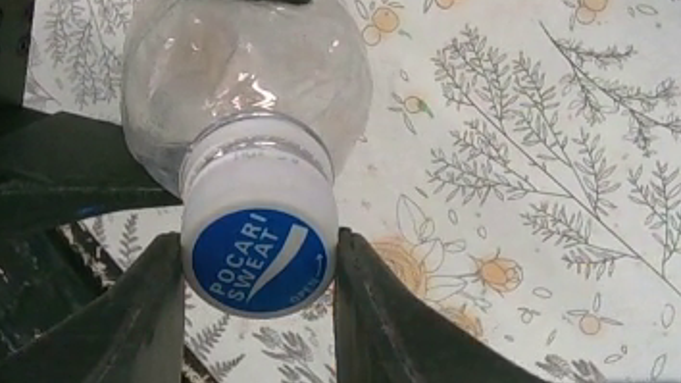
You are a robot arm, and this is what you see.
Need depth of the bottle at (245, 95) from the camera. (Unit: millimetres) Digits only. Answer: 165
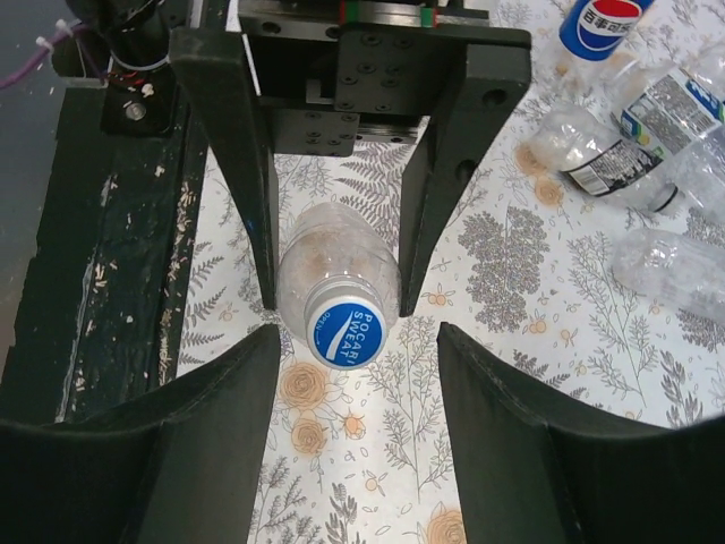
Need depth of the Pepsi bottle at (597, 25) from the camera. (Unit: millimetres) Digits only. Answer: 394
